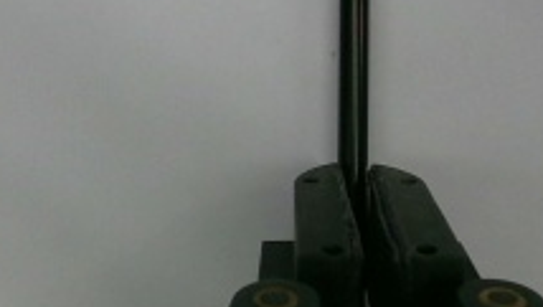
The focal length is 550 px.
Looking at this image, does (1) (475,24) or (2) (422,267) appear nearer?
(2) (422,267)

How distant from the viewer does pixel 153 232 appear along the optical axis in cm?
11.4

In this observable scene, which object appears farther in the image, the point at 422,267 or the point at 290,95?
the point at 290,95

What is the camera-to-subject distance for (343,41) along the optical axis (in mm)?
112

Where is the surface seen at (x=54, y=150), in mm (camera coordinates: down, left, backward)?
(0, 44, -116)

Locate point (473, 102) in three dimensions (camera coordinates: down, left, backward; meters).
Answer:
(-0.010, -0.041, -0.111)

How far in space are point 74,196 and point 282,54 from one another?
5.2 cm

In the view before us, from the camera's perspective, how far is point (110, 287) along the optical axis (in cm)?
11.4

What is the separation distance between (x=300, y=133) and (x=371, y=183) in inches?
0.97

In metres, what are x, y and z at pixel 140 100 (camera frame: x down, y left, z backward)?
(-0.011, 0.027, -0.115)

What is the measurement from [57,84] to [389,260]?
3.09 inches

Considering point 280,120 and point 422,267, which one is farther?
point 280,120

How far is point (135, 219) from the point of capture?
11.4 cm

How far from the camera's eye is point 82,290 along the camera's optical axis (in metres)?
0.114

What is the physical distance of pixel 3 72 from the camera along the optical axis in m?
0.118

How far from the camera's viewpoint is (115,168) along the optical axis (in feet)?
0.378

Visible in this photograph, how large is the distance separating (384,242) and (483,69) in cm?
5.2

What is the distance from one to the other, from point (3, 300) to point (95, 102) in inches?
1.77

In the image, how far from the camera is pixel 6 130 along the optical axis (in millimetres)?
117

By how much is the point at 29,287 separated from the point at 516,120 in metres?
0.106

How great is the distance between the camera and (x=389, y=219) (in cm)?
7.9
